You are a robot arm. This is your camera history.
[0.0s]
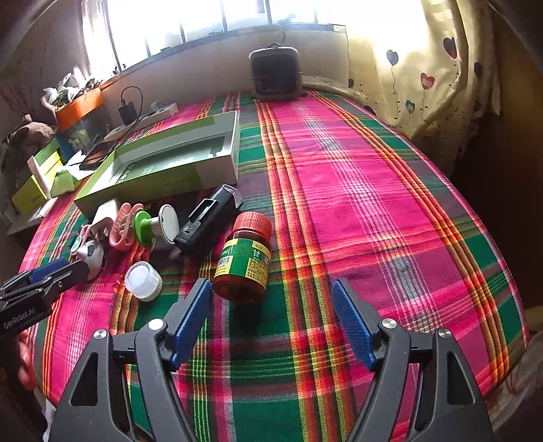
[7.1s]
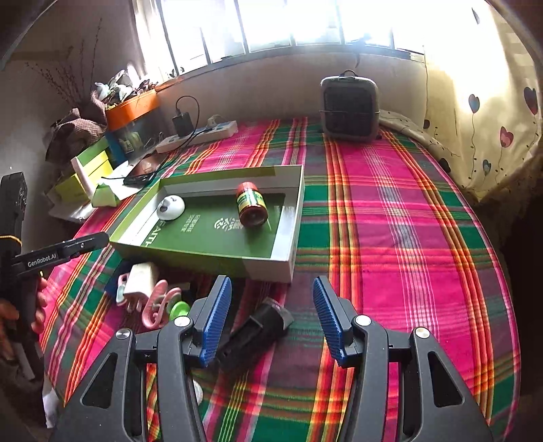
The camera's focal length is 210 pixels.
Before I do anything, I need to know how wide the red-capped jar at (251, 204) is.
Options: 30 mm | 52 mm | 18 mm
30 mm
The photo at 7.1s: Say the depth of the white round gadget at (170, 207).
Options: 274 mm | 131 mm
274 mm
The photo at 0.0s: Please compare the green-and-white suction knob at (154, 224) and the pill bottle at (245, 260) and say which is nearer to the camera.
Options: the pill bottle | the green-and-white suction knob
the pill bottle
